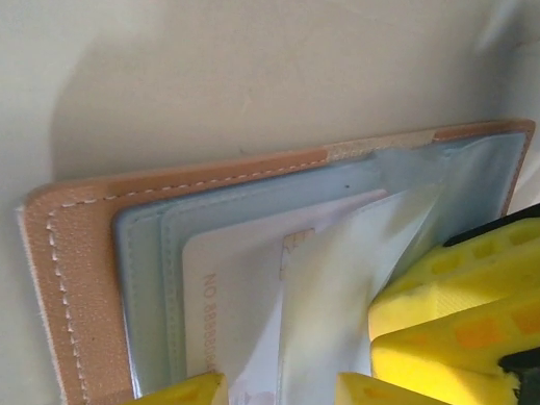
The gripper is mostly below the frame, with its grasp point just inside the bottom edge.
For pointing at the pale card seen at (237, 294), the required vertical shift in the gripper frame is up.
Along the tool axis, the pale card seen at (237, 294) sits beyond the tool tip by 0.2 in.
